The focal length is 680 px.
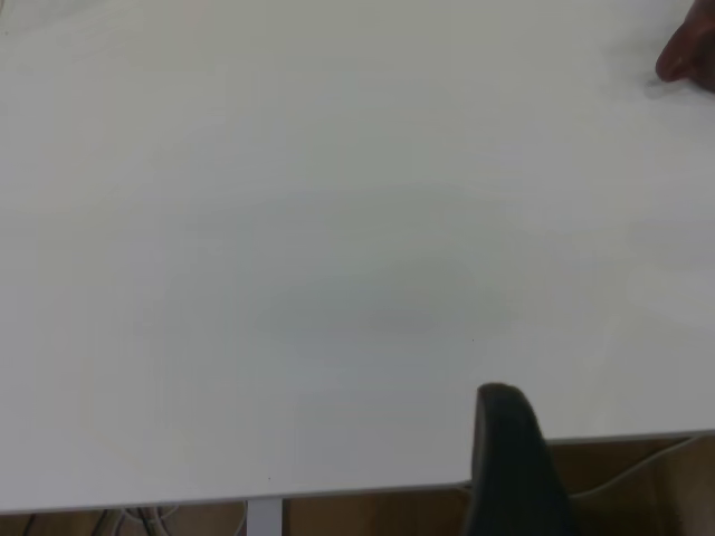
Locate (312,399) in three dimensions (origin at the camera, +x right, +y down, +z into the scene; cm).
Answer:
(-3.7, 8.6, 47.5)

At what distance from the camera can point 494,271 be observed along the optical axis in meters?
0.508

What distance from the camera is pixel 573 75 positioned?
1.917ft

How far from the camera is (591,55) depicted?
1.944ft

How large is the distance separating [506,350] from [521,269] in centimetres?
6.5

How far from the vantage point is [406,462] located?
17.83 inches

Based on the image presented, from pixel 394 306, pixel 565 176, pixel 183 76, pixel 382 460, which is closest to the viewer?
pixel 382 460

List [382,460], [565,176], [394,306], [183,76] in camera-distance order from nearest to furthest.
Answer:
[382,460]
[394,306]
[565,176]
[183,76]

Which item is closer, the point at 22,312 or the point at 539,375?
the point at 539,375

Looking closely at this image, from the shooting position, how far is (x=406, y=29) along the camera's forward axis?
2.025 ft

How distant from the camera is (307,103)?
58.9 cm

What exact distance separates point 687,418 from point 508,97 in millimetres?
288

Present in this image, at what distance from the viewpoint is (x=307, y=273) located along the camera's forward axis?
51.8 centimetres

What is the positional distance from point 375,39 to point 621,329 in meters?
0.330

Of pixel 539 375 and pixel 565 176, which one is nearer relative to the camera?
pixel 539 375

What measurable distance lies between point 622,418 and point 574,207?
16.4cm

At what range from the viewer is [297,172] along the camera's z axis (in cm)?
55.8

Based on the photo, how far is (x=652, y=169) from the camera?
0.538 metres

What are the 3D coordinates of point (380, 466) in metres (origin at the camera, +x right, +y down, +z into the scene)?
(0.010, 0.126, 0.453)

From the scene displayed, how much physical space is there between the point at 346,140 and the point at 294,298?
0.148m

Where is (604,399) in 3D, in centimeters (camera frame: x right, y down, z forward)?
(16.1, 8.3, 46.2)

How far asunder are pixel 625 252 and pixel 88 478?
409 millimetres

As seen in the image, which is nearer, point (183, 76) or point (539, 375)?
point (539, 375)
